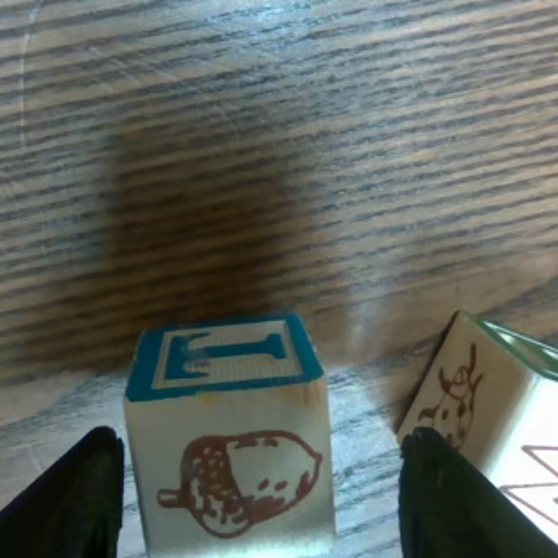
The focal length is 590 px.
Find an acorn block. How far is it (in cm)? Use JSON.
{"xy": [226, 442], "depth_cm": 8.5}
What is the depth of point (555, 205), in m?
0.111
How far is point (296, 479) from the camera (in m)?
0.086
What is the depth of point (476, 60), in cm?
10.4
